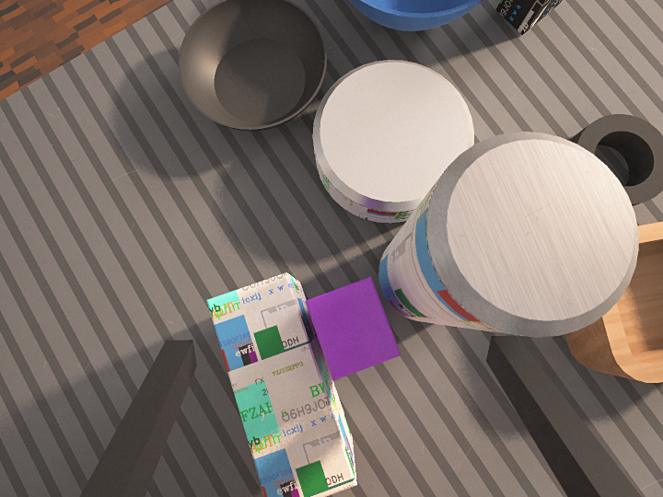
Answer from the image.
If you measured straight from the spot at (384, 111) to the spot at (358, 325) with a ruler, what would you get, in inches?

About 4.6 inches

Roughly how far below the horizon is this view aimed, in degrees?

About 81°

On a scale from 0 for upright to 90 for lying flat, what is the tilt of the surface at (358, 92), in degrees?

About 90°

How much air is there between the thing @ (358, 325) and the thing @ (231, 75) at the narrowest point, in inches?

About 3.8 inches

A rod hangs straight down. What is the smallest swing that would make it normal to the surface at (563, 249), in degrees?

About 0°

